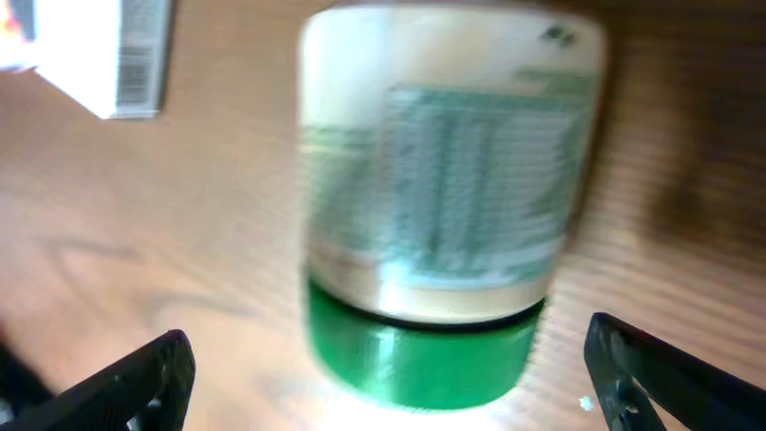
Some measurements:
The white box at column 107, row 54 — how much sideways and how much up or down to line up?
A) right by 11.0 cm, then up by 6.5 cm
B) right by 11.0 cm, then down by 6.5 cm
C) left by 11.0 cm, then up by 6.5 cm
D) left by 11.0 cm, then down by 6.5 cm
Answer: C
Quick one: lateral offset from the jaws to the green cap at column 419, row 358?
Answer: Right by 0.9 cm
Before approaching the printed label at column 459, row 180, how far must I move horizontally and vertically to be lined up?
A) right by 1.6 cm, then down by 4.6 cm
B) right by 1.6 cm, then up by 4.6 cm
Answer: B
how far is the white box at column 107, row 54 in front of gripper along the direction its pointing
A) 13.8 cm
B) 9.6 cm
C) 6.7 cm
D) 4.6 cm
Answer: B
